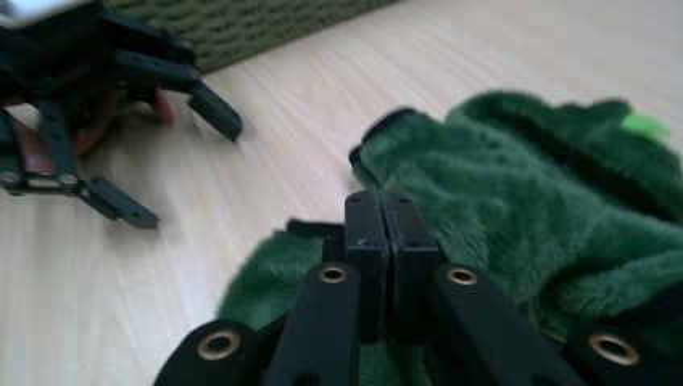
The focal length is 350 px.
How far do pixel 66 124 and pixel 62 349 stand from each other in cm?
11.8

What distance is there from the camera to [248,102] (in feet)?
0.936

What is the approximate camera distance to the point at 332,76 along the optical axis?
294 millimetres

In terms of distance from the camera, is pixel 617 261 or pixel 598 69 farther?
pixel 598 69

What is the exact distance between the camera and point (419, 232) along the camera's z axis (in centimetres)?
7.9

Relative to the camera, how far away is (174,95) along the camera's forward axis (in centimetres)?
30.3

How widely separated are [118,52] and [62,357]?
6.74 inches

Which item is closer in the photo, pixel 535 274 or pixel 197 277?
pixel 535 274

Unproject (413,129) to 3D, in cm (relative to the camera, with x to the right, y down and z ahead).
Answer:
(3.8, -3.3, 18.3)

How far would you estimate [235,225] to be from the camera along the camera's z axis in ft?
0.689

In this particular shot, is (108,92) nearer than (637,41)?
Yes

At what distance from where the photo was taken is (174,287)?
189 mm

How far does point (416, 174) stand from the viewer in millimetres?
160

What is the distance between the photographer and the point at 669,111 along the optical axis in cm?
23.1

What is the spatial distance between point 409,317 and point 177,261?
0.539ft

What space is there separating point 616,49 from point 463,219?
263mm

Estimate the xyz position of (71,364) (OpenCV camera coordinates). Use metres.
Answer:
(-0.131, 0.084, 0.170)

